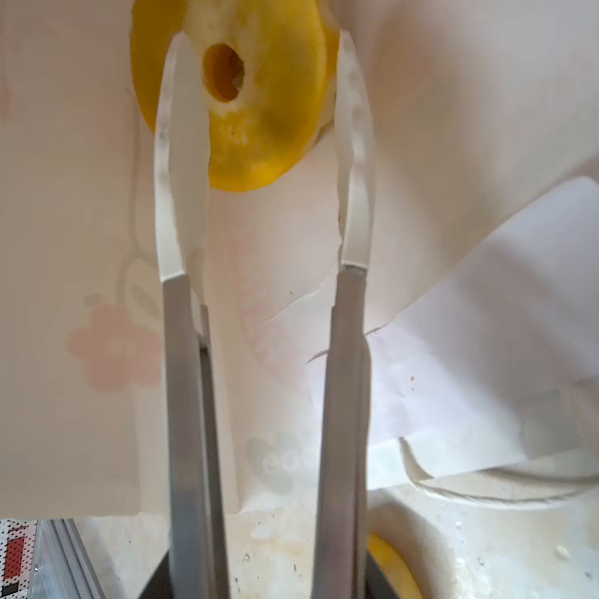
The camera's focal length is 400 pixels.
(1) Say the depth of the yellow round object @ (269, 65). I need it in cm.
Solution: About 14.0 centimetres
